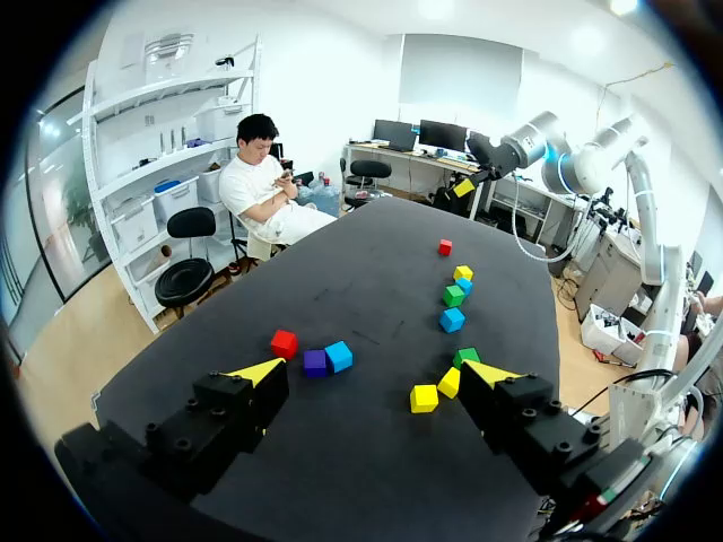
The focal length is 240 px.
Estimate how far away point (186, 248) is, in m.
1.473
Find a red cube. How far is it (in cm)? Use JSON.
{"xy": [285, 343], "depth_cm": 32.5}
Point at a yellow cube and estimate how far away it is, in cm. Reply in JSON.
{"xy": [423, 398], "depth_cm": 27.5}
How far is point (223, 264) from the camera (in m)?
1.376
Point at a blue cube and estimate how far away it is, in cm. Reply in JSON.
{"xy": [340, 356], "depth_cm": 32.1}
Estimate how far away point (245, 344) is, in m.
0.345
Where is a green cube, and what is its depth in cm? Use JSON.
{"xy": [468, 352], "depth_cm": 33.5}
